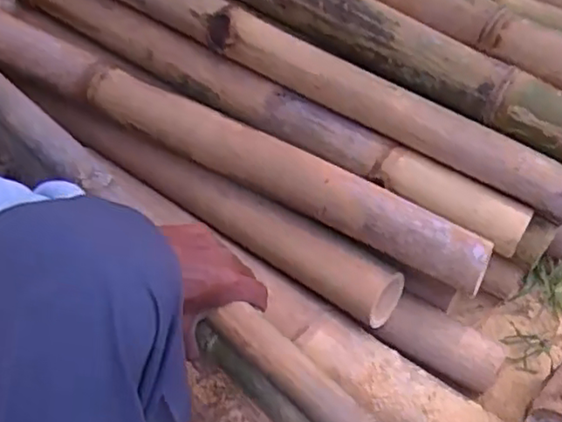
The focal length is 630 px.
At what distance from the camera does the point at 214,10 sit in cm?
73.6

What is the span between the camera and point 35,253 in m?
0.331

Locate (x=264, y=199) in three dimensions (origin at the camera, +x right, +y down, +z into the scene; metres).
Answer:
(-0.015, -0.011, 0.692)

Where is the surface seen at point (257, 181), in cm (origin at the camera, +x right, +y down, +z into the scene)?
(-2.2, -3.0, 68.8)

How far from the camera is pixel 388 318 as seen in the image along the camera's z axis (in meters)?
0.664

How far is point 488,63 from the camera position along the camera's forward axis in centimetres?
62.7

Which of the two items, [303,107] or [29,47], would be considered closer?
[303,107]

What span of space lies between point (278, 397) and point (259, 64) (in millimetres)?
362

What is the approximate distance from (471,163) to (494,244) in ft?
0.274

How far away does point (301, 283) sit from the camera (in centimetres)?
68.6

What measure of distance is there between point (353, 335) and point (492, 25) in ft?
1.129

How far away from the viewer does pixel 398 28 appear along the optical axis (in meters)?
0.658

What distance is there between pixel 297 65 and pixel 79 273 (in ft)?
1.383

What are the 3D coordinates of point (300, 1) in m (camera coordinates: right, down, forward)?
(0.025, -0.226, 0.713)

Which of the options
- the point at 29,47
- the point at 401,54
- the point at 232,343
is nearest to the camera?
the point at 232,343

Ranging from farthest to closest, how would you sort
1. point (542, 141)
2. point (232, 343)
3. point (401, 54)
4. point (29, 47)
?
point (29, 47)
point (401, 54)
point (542, 141)
point (232, 343)

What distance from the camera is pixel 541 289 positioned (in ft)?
2.390

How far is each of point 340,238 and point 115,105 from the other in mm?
291

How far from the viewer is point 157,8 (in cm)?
75.4

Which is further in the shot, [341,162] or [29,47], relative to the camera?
[29,47]

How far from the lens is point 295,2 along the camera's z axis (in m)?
0.718

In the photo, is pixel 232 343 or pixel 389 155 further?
pixel 389 155

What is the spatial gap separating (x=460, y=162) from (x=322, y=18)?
0.218 meters
